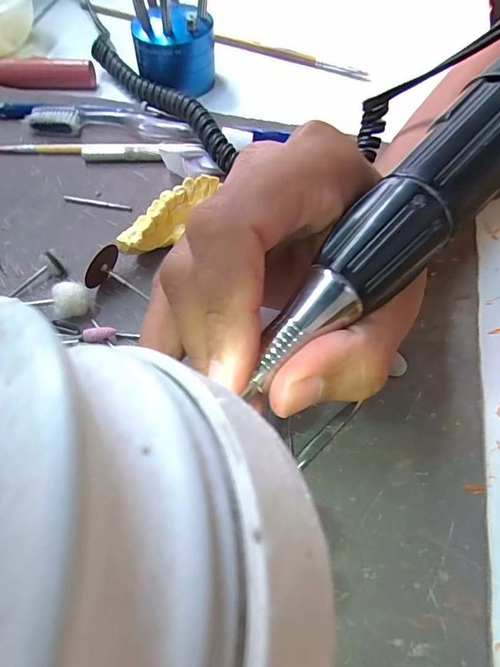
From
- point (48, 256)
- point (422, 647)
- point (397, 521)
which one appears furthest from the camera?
point (48, 256)

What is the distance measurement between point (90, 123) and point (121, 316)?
170 mm

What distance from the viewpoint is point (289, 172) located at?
0.363 feet

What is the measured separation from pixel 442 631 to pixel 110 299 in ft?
0.667

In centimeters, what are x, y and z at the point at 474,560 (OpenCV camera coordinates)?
(8.5, 8.7, 15.0)

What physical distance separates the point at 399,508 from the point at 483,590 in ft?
0.125

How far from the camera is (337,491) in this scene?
0.532 ft

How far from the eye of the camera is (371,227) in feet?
0.374

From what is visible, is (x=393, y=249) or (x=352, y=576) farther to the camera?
(x=352, y=576)

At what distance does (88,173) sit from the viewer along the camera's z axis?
0.268 metres

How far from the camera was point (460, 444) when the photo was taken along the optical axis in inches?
6.98

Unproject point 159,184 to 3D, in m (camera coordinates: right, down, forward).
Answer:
(-0.059, -0.093, 0.265)

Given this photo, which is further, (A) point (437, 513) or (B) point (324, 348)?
(A) point (437, 513)

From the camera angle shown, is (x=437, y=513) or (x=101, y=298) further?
(x=101, y=298)

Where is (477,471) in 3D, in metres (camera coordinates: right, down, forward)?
(0.095, 0.059, 0.171)

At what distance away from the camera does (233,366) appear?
0.102 metres

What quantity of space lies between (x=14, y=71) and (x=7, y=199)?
13.4 cm

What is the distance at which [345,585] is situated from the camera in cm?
14.3

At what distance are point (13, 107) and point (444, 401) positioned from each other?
34.0cm

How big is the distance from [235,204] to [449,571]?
5.95 inches

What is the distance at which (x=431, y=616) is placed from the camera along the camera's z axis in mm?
139

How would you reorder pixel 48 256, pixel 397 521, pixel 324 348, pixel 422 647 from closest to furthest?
pixel 324 348 → pixel 422 647 → pixel 397 521 → pixel 48 256

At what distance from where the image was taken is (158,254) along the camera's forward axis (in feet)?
0.757
